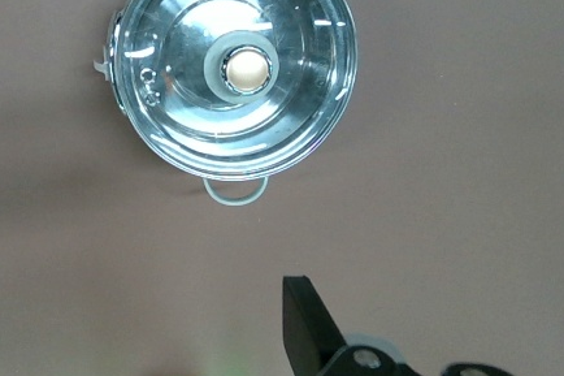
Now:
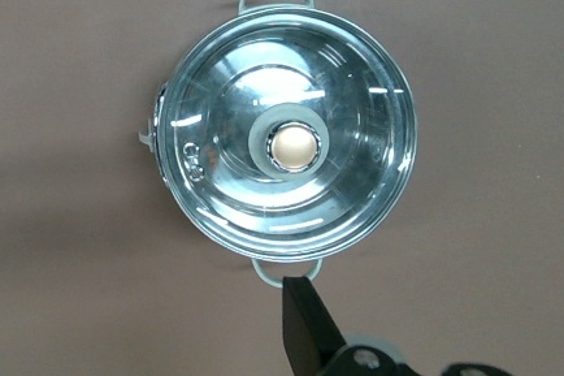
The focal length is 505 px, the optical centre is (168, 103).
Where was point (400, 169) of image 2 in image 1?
[341, 93]
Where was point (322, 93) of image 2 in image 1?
[270, 25]
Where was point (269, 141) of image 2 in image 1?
[224, 65]
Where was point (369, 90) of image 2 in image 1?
[314, 22]
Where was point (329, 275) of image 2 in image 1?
[274, 191]
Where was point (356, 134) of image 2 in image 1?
[301, 62]
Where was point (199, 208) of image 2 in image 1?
[153, 134]
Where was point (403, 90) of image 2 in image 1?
[346, 22]
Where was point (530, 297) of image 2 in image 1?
[443, 209]
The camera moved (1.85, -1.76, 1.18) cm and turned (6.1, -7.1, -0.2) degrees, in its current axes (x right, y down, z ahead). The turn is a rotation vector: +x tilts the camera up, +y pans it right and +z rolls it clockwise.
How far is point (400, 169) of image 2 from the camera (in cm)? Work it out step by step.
In image 1: (341, 93)
Lens distortion: small
Without the rotation = (341, 93) rotated by (-6.1, 7.1, 0.2) degrees = (415, 149)
Disparity in y = 149 − 169 = -20 px
Pixels from centre = 149 − 103 = 46 px
Depth = (focal length × move down − pixels from centre × move ahead) / disparity = (505 × (-1.76) − 46 × 1.18) / (-20) = (-888.8 − 54.28) / (-20) = -943.08 / (-20) = 47.2 cm
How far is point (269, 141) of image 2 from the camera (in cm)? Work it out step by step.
In image 1: (224, 65)
Lens distortion: small
Without the rotation = (224, 65) rotated by (-6.1, 7.1, 0.2) degrees = (288, 119)
Disparity in y = 119 − 141 = -22 px
Pixels from centre = 119 − 103 = 16 px
Depth = (focal length × move down − pixels from centre × move ahead) / disparity = (505 × (-1.76) − 16 × 1.18) / (-22) = (-888.8 − 18.88) / (-22) = -907.68 / (-22) = 41.3 cm
